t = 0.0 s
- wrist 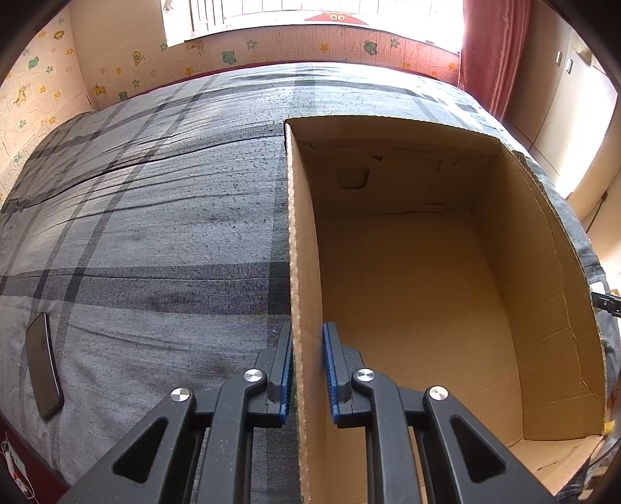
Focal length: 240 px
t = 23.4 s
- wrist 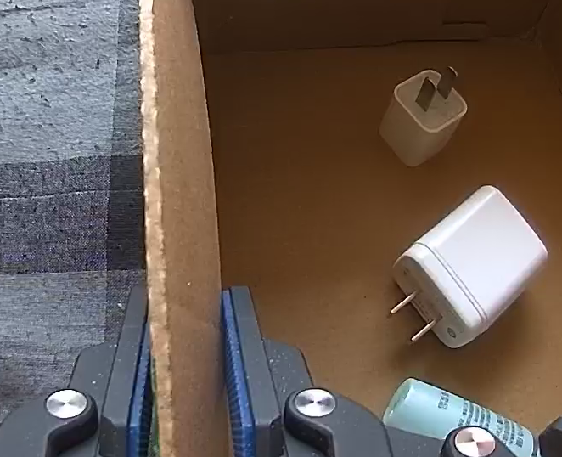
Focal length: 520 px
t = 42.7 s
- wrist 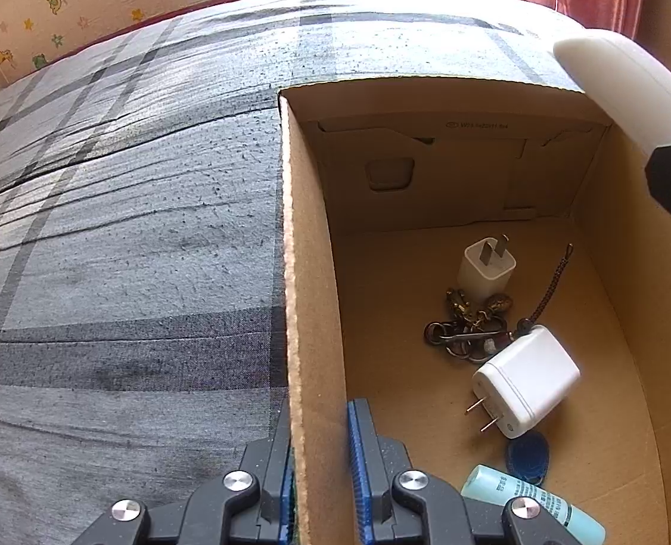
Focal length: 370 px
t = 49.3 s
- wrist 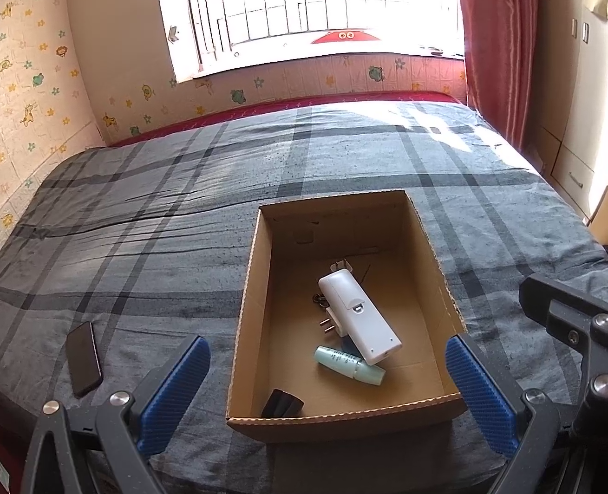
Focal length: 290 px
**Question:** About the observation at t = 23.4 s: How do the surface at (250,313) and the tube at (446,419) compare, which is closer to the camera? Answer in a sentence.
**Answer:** Of the surface at (250,313) and the tube at (446,419), the shallower in depth is the surface at (250,313).

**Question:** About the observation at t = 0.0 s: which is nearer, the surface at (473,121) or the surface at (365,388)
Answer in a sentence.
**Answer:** Of the surface at (473,121) and the surface at (365,388), nearest the camera position is the surface at (365,388).

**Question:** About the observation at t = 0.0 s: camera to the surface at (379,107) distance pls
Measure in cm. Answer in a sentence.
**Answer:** Relative to the camera, the surface at (379,107) sits at a depth of 43.0 centimeters.

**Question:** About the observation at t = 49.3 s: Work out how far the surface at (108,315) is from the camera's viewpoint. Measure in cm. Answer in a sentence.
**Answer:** The distance between the camera and the surface at (108,315) comes out to 43.5 centimeters.

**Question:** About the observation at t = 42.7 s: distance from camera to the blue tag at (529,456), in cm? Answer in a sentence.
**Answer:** From the lens, the blue tag at (529,456) is about 15.8 centimeters away.

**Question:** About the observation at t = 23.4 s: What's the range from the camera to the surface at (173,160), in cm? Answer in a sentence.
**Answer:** The z-distance from the camera to the surface at (173,160) is 10.5 centimeters.

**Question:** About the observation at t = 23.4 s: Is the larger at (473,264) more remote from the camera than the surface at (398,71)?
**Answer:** no

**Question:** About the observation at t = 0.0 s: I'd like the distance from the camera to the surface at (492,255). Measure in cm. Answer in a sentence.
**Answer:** The depth of the surface at (492,255) is 20.4 centimeters.

